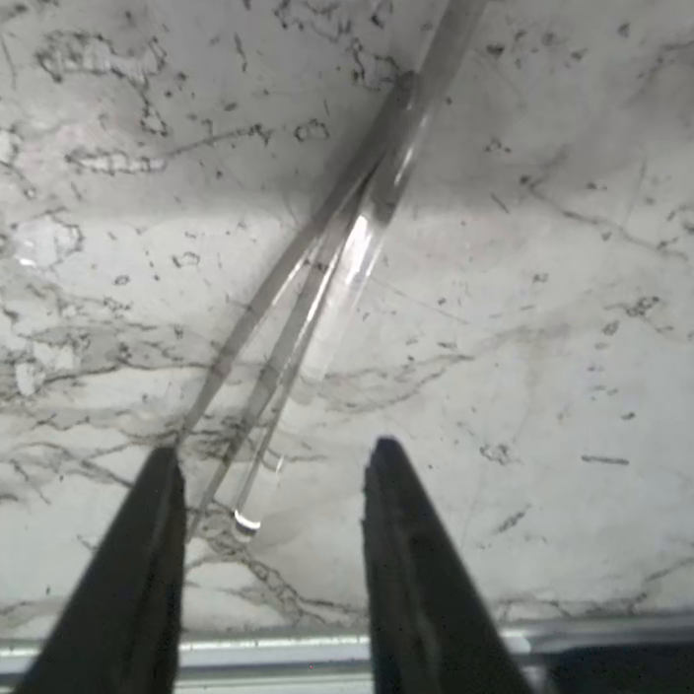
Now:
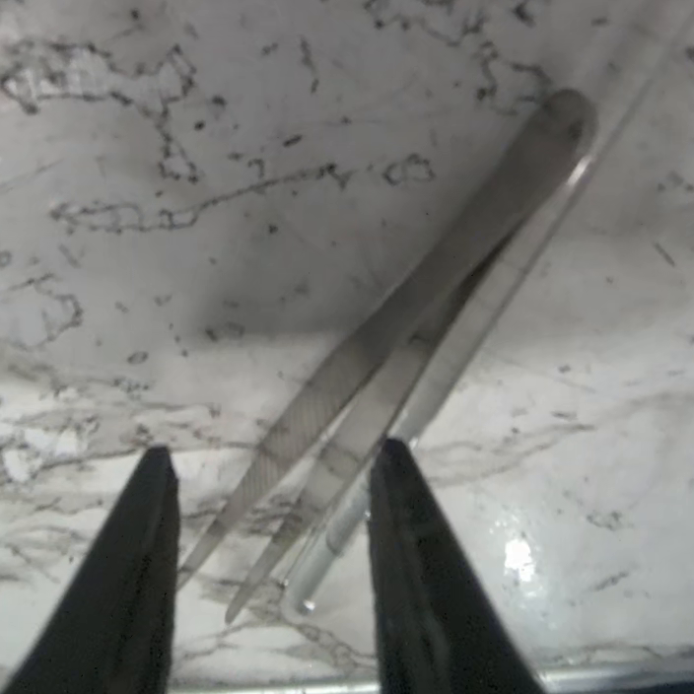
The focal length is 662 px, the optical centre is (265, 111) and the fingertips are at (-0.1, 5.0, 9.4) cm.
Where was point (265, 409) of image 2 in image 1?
[216, 331]
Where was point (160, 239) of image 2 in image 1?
[140, 180]
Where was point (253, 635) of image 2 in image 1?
[211, 572]
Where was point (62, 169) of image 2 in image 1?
[75, 123]
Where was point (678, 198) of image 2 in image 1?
[501, 157]
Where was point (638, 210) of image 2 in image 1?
[474, 166]
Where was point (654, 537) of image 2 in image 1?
[539, 474]
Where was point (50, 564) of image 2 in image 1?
[44, 483]
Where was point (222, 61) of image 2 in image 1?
[183, 48]
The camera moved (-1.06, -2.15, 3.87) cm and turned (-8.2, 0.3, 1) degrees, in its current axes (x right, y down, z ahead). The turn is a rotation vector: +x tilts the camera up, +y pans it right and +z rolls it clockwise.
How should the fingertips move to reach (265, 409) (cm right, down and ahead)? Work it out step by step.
Match in image 1: (216, 331)
Lens distortion: small
Corrected for the turn = (216, 331) rotated by (8.2, -0.3, -1) degrees = (217, 231)
Shift in y = 231 - 409 = -178 px
Pixels from centre = 231 - 111 = 120 px
Depth = (focal length * move down - pixels from centre * move ahead) / shift = (662 * (-2.15) - 120 * 3.87) / (-178) = (-1423.3 - 464.4) / (-178) = -1887.7 / (-178) = 10.6 cm
Right of the camera: about 0.0 cm
Down from the camera: about 4.5 cm
Offset = (right, down, depth) - fingertips = (0.0, 4.5, 10.6) - (-0.1, 5.0, 9.4) = (0.1, -0.5, 1.2) cm
Between the fingers? maybe
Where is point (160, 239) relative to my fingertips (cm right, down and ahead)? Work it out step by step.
Match in image 1: (140, 180)
Lens distortion: small
Corrected for the turn = (140, 180) rotated by (8.2, -0.3, -1) degrees = (137, 87)
Shift in y = 87 - 239 = -152 px
Pixels from centre = 87 - 111 = -24 px
Depth = (focal length * move down - pixels from centre * move ahead) / shift = (662 * (-2.15) - (-24) * 3.87) / (-152) = (-1423.3 - (-92.88)) / (-152) = -1330.42 / (-152) = 8.8 cm
Right of the camera = (x - centre x) * depth / focal length = (160 - 265) * 8.8 / 662 = -1.4 cm
Down from the camera = (y - centre y) * depth / focal length = (239 - 111) * 8.8 / 662 = 1.7 cm
Offset = (right, down, depth) - fingertips = (-1.4, 1.7, 8.8) - (-0.1, 5.0, 9.4) = (-1.3, -3.3, -0.6) cm
Between the fingers? no
